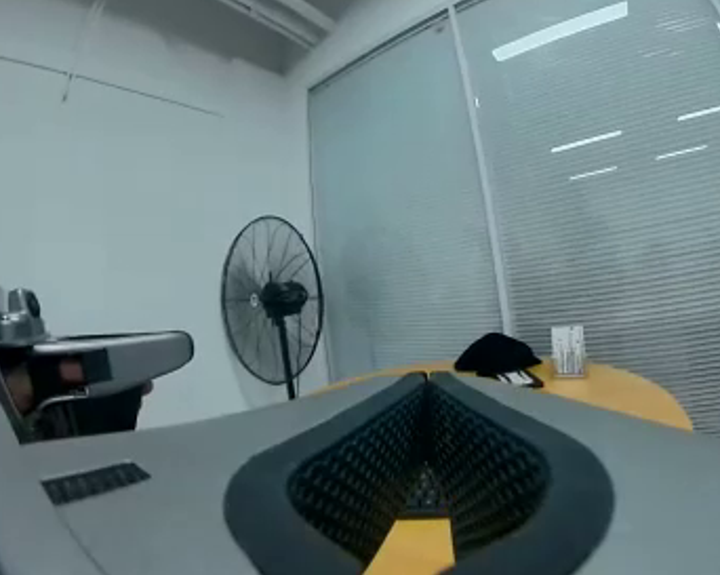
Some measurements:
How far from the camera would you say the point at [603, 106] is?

Somewhere near 858 millimeters.

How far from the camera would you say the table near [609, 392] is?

Somewhere near 631 millimeters.

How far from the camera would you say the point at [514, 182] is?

Somewhere near 1155 millimeters.

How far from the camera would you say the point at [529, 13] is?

Somewhere near 968 millimeters.

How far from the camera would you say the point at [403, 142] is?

Somewhere near 1512 millimeters.

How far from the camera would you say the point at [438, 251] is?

Somewhere near 1436 millimeters.

